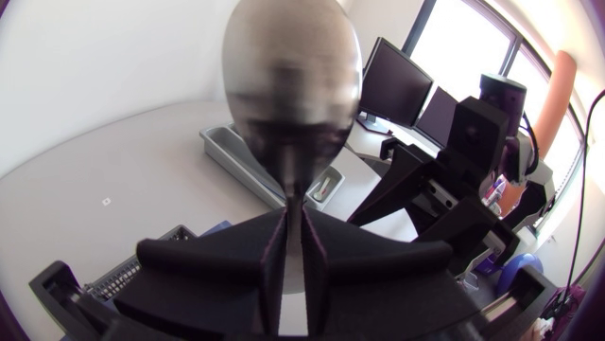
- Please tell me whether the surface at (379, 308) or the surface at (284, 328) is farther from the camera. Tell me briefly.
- The surface at (284, 328), I'd say.
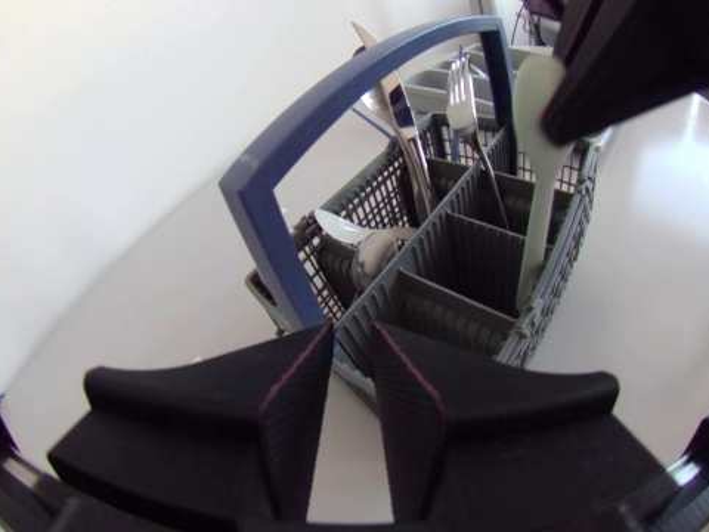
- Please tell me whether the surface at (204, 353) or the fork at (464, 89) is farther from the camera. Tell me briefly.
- The surface at (204, 353), I'd say.
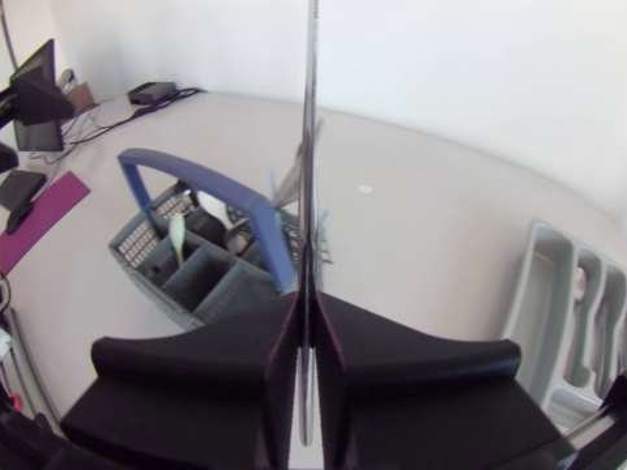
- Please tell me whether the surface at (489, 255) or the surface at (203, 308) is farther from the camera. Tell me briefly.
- The surface at (489, 255), I'd say.
